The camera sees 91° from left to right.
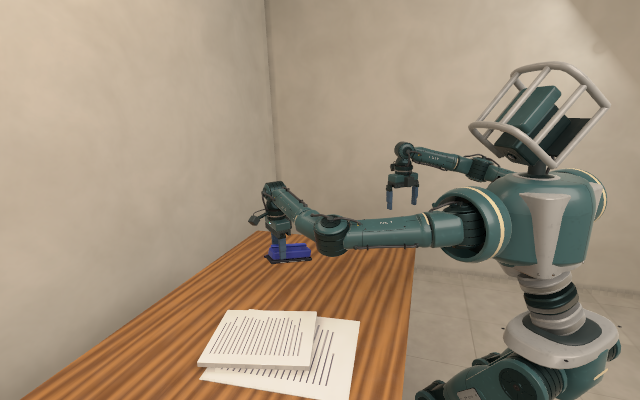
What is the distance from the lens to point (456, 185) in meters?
2.55

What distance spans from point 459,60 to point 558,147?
188.8cm

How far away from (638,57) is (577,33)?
38.9 cm

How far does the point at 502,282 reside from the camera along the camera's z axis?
8.441ft

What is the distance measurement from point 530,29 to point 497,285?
1.88m

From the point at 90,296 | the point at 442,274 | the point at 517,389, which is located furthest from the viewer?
the point at 442,274

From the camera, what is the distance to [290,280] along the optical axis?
49.64 inches

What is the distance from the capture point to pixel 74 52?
4.145ft

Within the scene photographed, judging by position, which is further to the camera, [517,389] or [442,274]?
[442,274]

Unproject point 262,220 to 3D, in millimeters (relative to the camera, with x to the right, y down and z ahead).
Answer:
(-517, 184, 2834)

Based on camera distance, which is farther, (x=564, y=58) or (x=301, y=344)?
(x=564, y=58)

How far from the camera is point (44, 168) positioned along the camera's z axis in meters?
1.19

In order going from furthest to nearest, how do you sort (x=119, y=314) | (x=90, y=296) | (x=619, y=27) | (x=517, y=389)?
(x=619, y=27), (x=119, y=314), (x=90, y=296), (x=517, y=389)

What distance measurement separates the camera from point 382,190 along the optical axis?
2.75m

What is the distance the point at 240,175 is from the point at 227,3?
1199 millimetres

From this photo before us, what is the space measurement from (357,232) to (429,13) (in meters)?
2.23

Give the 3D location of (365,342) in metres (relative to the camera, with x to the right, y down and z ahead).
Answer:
(0.132, 0.412, 0.912)

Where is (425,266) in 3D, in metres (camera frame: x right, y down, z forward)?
(0.941, 0.593, 2.810)

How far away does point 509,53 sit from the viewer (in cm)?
220.6

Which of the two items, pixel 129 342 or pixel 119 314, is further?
pixel 119 314

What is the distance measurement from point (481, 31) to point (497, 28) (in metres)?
0.10

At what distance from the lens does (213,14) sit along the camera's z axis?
6.708ft

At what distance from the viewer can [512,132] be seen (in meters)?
0.68
